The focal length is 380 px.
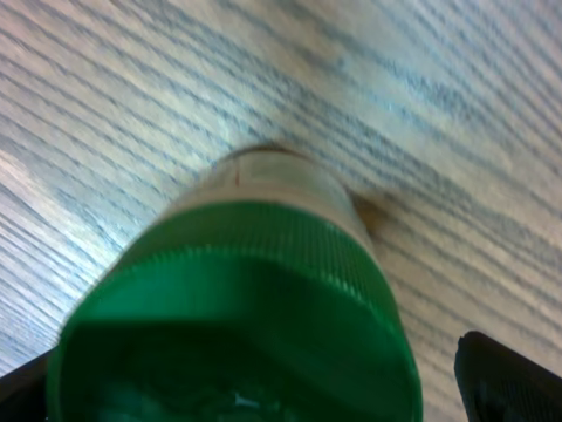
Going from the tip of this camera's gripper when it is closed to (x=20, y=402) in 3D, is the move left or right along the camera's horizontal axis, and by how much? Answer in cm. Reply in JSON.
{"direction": "left", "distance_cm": 4.5}

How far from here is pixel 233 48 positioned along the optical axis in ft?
0.410

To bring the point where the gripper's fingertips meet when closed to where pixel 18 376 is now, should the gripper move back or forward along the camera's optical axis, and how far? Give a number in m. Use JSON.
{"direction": "back", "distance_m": 0.027}

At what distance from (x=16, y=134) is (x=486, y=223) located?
175 millimetres

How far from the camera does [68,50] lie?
0.128 meters

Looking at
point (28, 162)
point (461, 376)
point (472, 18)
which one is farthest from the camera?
point (28, 162)

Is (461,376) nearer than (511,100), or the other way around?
(461,376)

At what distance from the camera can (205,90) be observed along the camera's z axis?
13.0cm

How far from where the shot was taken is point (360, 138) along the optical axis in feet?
0.432

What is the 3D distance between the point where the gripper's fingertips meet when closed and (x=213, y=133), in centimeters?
7.7

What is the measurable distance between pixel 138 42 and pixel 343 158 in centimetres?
7.9

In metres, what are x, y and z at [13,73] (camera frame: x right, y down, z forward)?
(-0.092, -0.047, 0.131)

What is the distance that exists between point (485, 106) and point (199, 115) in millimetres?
97

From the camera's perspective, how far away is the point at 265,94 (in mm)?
129

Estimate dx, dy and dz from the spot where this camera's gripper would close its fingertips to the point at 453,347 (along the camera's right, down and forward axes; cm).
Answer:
(7.0, 2.2, 6.1)

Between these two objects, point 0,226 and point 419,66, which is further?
point 0,226

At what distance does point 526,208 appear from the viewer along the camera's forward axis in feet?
0.446

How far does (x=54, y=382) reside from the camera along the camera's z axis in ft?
0.214

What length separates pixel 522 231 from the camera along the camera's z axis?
0.139 meters

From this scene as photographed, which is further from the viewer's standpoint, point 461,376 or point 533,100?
point 533,100

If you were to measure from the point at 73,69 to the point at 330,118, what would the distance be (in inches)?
3.53

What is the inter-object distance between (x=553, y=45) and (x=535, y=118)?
23 millimetres

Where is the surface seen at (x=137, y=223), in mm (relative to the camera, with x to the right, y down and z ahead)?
(-55, 5, 146)

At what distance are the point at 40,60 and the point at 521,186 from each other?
0.570 ft

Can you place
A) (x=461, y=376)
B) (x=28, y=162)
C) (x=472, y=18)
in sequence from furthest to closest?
(x=28, y=162), (x=472, y=18), (x=461, y=376)

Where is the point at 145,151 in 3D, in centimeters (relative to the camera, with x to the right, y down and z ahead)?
(-4.9, -2.1, 13.7)

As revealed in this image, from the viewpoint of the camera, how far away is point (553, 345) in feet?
0.501
